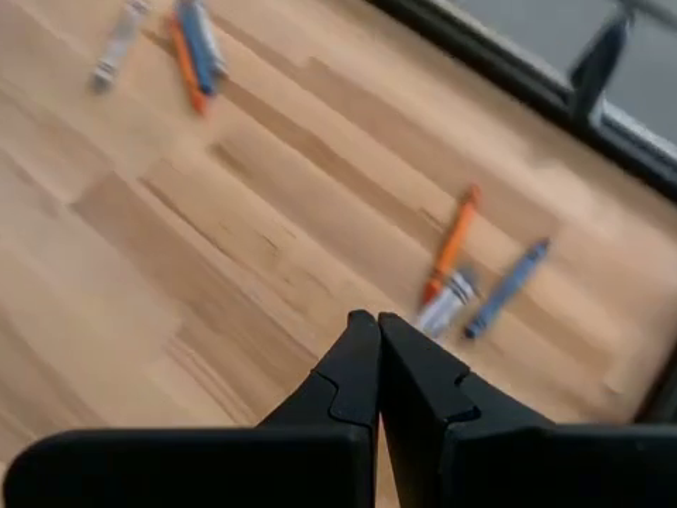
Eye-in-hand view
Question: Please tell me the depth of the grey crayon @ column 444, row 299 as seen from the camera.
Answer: 30.2 cm

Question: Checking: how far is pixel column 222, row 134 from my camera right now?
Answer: 33.3 cm

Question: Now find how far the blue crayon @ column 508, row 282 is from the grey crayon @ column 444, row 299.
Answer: 4.5 cm

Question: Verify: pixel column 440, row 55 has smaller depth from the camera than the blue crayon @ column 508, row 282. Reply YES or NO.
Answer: NO

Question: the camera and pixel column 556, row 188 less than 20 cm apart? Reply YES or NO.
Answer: NO

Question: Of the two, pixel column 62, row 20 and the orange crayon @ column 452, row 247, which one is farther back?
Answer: Pixel column 62, row 20

